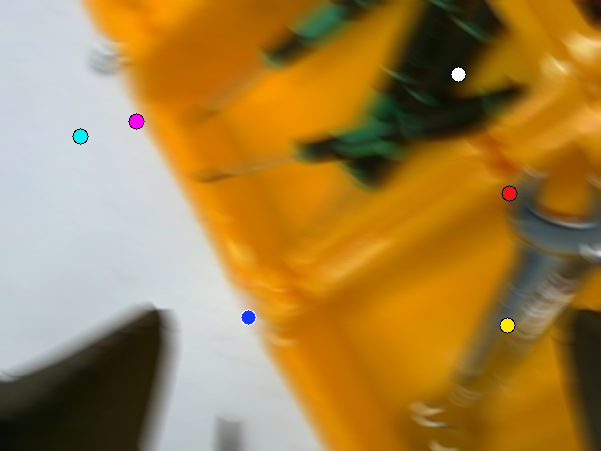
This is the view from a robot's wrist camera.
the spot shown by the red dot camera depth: 0.214 m
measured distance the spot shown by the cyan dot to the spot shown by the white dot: 0.229 m
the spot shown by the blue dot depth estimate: 0.350 m
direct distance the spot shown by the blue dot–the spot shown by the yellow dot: 0.151 m
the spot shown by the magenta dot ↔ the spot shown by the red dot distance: 0.231 m
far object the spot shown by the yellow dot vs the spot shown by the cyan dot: The spot shown by the cyan dot
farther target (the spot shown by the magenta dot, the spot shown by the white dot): The spot shown by the magenta dot
